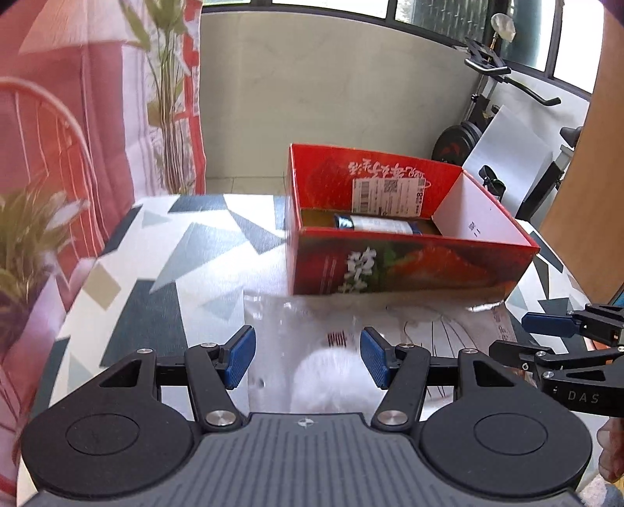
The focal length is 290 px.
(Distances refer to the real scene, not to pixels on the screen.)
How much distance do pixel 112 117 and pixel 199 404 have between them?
0.48m

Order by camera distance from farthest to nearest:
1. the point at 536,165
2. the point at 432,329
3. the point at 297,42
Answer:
the point at 297,42
the point at 536,165
the point at 432,329

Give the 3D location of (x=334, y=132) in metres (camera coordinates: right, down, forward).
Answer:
(0.162, -0.769, 1.587)

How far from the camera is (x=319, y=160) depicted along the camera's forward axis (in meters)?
0.43

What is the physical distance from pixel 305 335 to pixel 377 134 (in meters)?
1.67

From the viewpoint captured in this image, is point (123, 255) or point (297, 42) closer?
point (123, 255)

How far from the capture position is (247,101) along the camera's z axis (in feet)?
4.57

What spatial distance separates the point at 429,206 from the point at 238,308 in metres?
0.38

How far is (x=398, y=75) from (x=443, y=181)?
52.37 inches

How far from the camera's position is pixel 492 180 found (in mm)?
942

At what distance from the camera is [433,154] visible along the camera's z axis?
158.5cm

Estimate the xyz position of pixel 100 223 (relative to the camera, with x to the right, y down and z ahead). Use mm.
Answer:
(-331, -64, 380)

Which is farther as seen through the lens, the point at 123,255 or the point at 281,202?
the point at 281,202

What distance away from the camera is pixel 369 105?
4.873ft

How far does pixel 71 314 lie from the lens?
0.29 metres

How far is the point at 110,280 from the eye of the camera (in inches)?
13.43

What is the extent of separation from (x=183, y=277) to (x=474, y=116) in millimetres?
1551

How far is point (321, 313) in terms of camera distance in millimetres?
257

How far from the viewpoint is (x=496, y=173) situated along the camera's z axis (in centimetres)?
107.2

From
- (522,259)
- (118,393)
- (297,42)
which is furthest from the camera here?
(297,42)

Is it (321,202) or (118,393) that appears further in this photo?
(321,202)

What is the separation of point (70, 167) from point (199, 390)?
0.38 m

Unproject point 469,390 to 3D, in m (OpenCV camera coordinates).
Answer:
(0.046, 0.036, 0.067)
